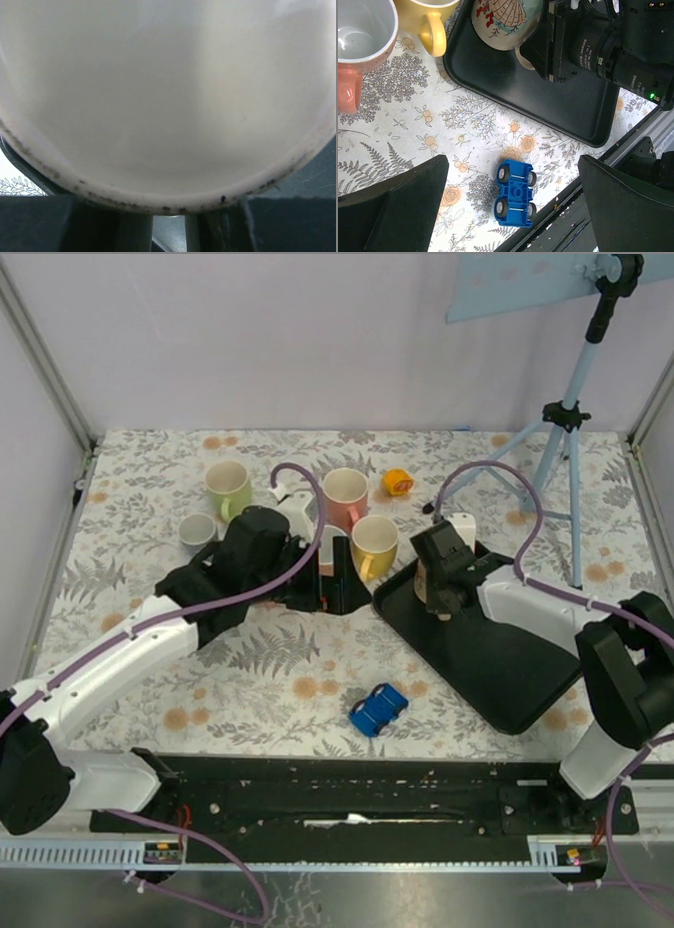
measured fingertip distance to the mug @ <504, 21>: 0.205m
